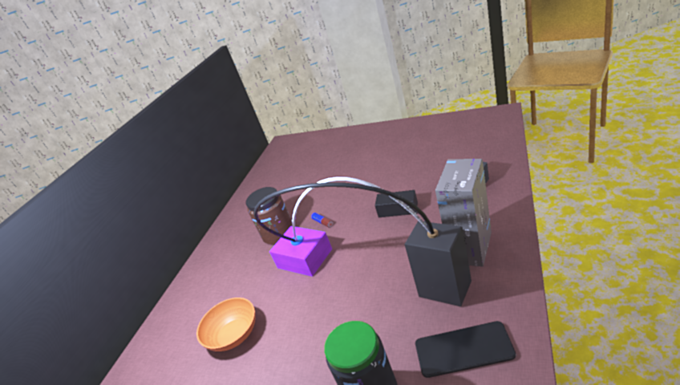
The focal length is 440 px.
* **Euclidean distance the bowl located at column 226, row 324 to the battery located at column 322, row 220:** 0.324 metres
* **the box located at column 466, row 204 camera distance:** 0.761 metres
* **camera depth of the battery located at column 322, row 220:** 1.072 metres
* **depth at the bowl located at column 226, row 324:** 0.901 metres
